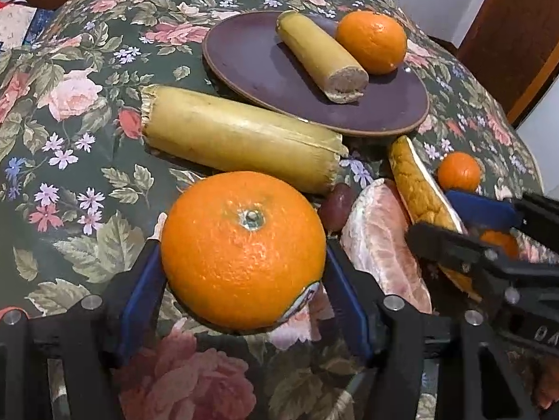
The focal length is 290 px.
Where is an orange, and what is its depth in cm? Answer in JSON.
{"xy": [242, 237], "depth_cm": 8.9}
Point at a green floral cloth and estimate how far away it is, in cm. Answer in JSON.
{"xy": [35, 190], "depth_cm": 11.6}
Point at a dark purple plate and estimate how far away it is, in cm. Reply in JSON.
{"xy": [244, 50], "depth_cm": 22.8}
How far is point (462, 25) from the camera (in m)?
1.58
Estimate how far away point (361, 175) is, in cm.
17.4
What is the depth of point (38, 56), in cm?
19.0
